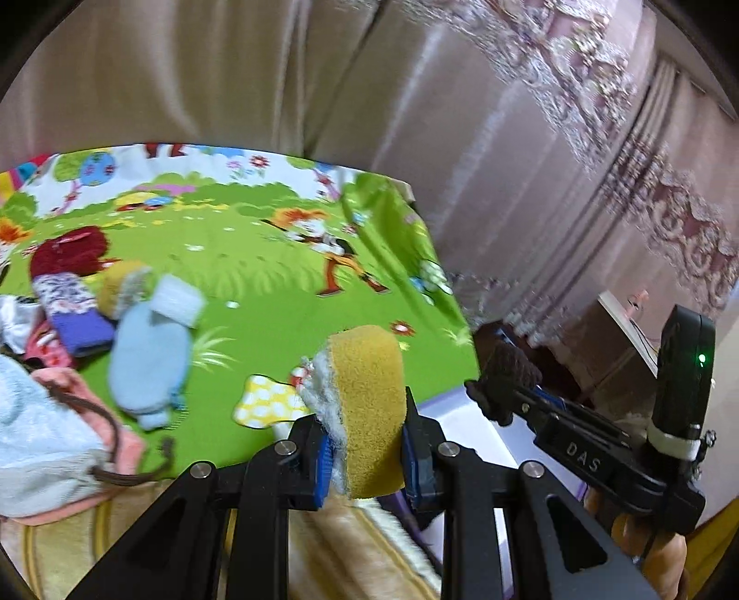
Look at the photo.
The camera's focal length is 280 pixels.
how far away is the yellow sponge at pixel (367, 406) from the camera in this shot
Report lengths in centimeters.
about 9.4 cm
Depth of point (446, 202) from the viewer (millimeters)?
about 739 mm
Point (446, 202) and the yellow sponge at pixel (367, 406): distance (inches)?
about 30.5 in
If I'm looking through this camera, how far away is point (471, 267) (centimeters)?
about 97.8 cm
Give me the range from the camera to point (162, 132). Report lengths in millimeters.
about 391 mm
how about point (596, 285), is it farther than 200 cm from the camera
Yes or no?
no
